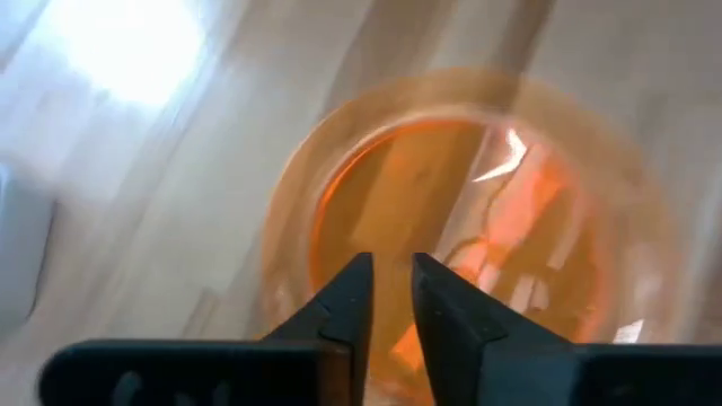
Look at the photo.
What depth would a depth sensor at the camera report for pixel (470, 327)? -> 6.2 cm
What's the spatial distance between pixel (352, 264) and pixel (24, 186)? -> 24.1 cm
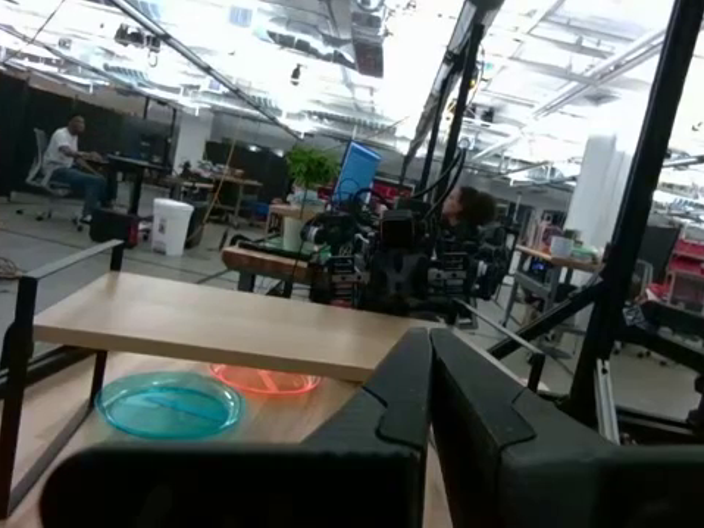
What depth would a depth sensor at the camera report for pixel (393, 428)? -> 6.1 cm
What's the spatial distance between pixel (281, 241) and pixel (31, 93)? -> 427.2 cm
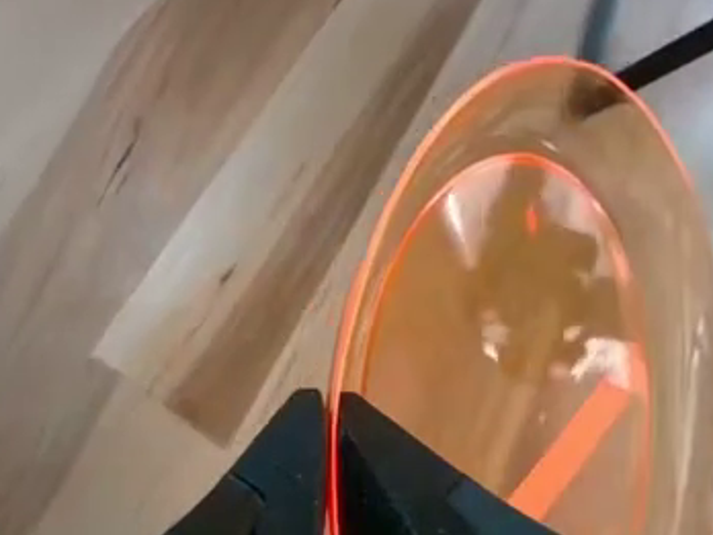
What depth would a depth sensor at the camera report for pixel (298, 42)? -> 23.3 cm
What's the spatial distance between pixel (80, 454) and pixel (11, 361)? -> 2.9 cm
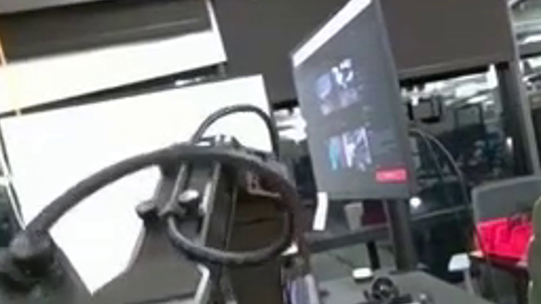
What depth would a depth sensor at the camera report for pixel (72, 72)? -> 371.8 cm
What's the spatial distance between pixel (463, 1) and pixel (244, 191)? -> 334.5 cm
